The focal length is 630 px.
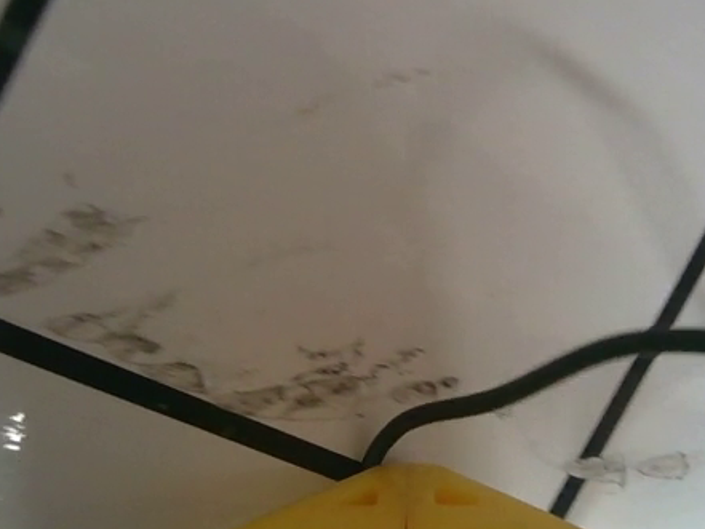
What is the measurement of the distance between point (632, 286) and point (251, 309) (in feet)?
0.193

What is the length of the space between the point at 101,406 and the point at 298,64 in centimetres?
5.1

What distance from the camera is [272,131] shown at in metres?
0.082

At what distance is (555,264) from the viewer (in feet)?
0.308

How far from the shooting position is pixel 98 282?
0.267ft

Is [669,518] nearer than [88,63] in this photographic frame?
No

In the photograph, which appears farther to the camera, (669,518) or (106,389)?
(669,518)

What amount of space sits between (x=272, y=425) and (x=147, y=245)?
0.030m

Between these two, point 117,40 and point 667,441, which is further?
point 667,441

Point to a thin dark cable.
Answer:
[638,347]

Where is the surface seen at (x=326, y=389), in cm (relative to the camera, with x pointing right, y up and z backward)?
(-0.4, -1.8, -9.0)

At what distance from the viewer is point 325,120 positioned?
83 mm

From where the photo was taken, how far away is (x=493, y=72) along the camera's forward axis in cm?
8.7

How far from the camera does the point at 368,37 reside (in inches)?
3.24

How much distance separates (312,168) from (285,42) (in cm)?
1.6

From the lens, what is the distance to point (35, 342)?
3.21 inches

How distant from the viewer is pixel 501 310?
93 mm

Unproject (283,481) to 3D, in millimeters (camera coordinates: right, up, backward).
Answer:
(-10, -31, -92)
